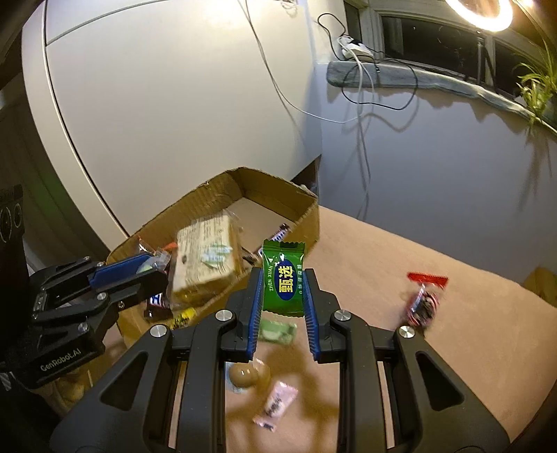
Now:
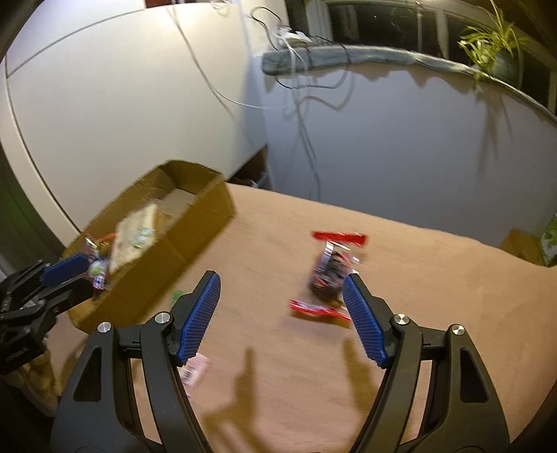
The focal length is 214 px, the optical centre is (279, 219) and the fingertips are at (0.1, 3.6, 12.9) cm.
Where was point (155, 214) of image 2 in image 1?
[229, 228]
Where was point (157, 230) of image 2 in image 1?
[233, 248]
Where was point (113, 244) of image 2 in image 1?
[176, 256]
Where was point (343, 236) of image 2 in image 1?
[431, 278]
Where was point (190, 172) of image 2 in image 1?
[267, 185]
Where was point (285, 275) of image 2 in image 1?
[375, 309]
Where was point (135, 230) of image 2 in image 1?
[206, 245]
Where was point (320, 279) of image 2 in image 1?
[413, 318]
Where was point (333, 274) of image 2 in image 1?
[424, 314]
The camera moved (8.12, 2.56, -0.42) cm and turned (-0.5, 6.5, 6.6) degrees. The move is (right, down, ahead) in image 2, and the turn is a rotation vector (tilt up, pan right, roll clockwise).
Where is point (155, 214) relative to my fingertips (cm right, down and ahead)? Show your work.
Same point in image 1: (229, 228)
Lens distortion: too large to triangulate
Depth ~ 25.9 cm
Right of the camera ~ -17.1 cm
Down from the camera ~ -0.7 cm
From the fingertips = (right, down, depth) - fingertips = (-17.1, -0.7, 25.9) - (0.1, 3.6, 12.9) = (-17.2, -4.3, 13.0) cm
Between the fingers? no
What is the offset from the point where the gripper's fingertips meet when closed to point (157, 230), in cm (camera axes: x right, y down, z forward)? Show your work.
Same point in image 1: (233, 248)
Lens distortion: too large to triangulate
Depth ~ 24.0 cm
Right of the camera ~ -15.6 cm
Down from the camera ~ 1.4 cm
From the fingertips = (right, down, depth) - fingertips = (-15.6, 1.4, 24.0) - (0.1, 3.6, 12.9) = (-15.7, -2.2, 11.1) cm
Between the fingers? no
